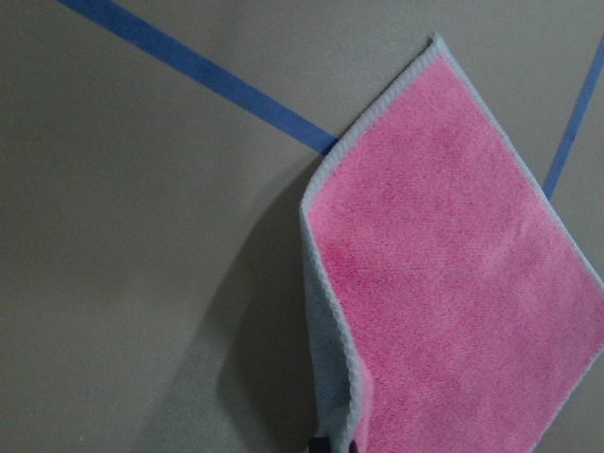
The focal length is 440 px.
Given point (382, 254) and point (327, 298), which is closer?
point (327, 298)

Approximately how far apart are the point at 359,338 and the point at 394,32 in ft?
0.495

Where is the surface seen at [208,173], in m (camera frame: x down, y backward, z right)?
(-0.023, -0.186, -0.040)

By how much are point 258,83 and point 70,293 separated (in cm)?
11.5

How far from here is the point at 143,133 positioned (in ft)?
0.572

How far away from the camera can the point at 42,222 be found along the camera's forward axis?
164 mm

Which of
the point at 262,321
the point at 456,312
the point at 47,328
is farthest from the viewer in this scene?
the point at 456,312

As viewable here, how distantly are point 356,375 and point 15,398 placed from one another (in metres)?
0.131

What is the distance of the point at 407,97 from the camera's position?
219 mm

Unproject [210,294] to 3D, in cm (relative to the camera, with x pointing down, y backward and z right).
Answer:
(2.9, -19.2, -4.0)

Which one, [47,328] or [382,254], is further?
[382,254]

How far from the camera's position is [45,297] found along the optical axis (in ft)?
0.550

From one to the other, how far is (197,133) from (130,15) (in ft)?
0.164

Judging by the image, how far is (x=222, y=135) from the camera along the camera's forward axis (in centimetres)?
18.6

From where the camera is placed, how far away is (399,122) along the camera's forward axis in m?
0.218

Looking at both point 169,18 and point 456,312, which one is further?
point 456,312

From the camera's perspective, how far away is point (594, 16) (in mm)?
262

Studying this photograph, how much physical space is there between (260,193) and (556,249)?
194mm

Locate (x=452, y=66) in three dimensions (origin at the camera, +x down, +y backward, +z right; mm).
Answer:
(-84, -227, 78)

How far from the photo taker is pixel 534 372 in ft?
0.902

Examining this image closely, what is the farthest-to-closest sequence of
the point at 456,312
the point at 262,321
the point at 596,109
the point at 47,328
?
the point at 596,109 > the point at 456,312 > the point at 262,321 > the point at 47,328

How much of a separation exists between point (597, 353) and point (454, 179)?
0.588 feet

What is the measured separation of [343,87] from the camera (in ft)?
0.673
